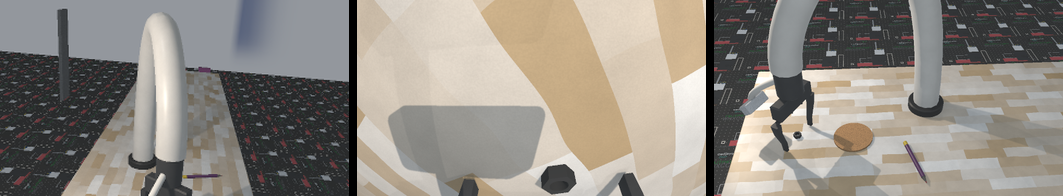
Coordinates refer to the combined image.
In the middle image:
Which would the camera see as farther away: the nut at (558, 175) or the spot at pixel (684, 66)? The nut at (558, 175).
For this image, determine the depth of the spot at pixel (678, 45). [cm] 6.1cm.
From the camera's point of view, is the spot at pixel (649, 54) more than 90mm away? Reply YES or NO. NO.
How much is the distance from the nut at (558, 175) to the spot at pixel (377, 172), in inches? 5.3in.
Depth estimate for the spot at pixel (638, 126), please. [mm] 83mm.
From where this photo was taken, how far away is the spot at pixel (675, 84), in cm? 7.1cm.
